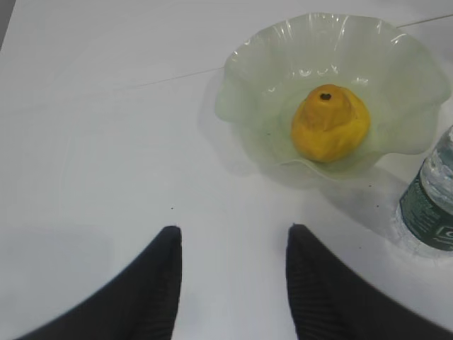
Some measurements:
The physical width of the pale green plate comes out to 21 cm.
